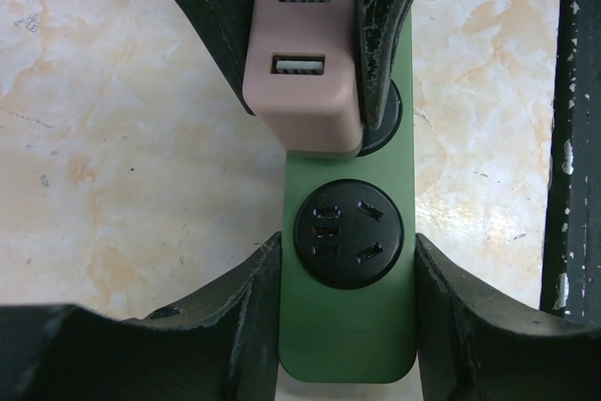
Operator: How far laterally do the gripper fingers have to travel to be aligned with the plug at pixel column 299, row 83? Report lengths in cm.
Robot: 1.2 centimetres to the left
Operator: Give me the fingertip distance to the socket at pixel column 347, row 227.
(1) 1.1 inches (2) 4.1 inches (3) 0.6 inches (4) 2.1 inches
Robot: (1)
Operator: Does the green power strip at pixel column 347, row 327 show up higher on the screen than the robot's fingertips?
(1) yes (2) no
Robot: (2)
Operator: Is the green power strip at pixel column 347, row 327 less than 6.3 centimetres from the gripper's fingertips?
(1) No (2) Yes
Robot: (2)
